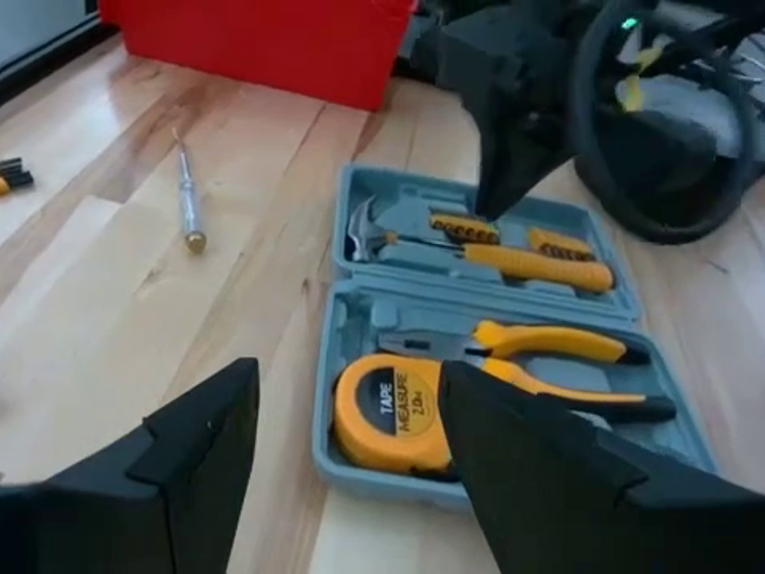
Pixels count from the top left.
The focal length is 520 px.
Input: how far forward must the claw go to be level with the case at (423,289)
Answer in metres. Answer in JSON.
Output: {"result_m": 0.183}
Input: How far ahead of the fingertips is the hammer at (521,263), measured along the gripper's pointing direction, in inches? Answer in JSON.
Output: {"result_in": 8.7}
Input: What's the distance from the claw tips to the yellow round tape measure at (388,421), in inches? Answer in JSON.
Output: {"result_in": 5.0}
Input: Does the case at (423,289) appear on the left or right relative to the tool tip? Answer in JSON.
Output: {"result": "right"}
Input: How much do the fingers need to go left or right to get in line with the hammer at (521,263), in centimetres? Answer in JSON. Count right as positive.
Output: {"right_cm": 12.4}
